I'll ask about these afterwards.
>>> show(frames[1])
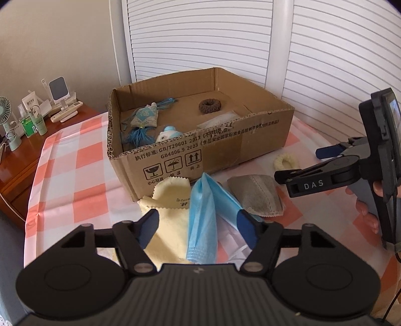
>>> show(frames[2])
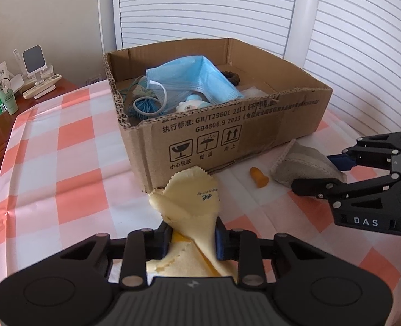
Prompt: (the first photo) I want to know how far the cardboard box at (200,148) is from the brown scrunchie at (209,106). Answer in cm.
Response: 15.9 centimetres

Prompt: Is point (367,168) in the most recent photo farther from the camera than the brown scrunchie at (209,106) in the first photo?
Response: no

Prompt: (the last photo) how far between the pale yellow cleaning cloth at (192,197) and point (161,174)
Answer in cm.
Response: 3.9 centimetres

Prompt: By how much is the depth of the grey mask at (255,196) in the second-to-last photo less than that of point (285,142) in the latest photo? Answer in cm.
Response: 5.9 centimetres

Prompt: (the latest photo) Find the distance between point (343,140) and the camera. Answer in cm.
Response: 26.8 centimetres

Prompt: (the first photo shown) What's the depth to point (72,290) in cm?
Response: 4.1 centimetres

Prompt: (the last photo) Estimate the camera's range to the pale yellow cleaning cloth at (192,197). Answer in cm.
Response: 14.9 centimetres

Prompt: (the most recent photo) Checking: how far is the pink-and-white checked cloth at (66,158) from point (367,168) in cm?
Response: 41.1 centimetres

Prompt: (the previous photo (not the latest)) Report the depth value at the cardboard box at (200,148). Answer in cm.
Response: 21.1 centimetres

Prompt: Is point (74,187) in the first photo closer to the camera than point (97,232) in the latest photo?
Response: no

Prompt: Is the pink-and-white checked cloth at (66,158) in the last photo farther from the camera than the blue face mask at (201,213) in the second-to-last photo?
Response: yes

